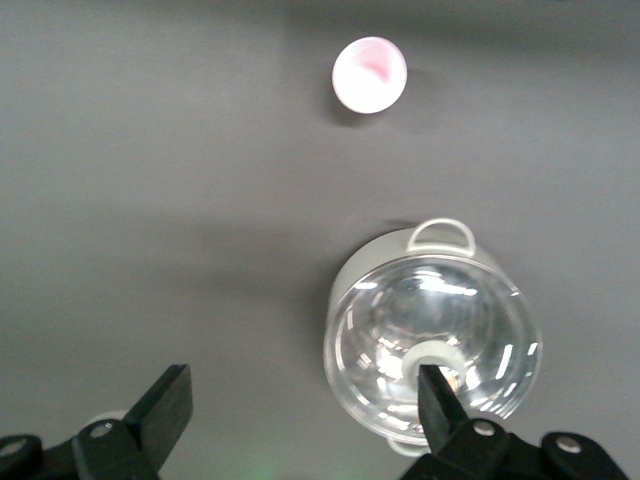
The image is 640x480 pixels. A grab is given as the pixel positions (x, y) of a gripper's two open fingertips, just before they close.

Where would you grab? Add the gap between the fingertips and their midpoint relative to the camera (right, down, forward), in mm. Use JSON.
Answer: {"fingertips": [[331, 76], [406, 83]], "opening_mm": 90, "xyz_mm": [55, -192, 459]}

